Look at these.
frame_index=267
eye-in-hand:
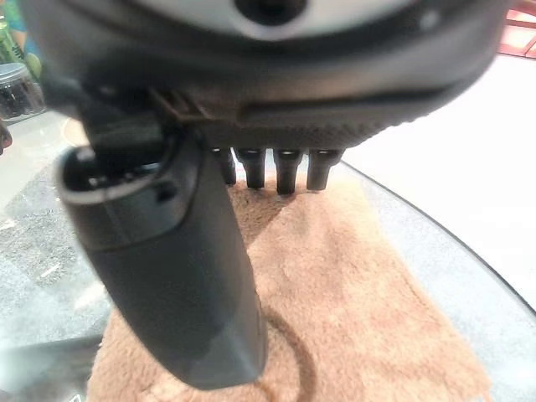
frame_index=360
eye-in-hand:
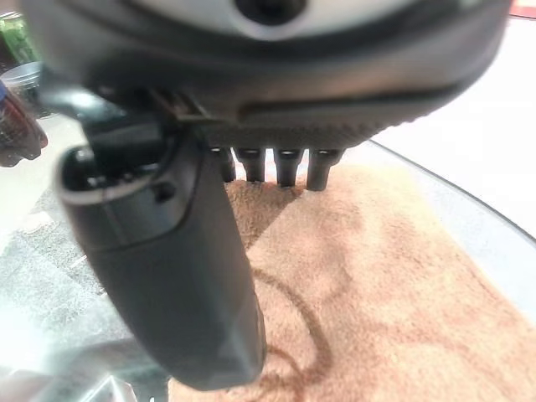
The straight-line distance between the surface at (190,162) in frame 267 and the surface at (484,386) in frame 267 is eighteen centimetres.
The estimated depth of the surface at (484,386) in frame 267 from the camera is thirteen centimetres.
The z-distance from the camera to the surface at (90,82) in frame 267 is five centimetres.
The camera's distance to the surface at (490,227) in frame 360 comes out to twenty centimetres.
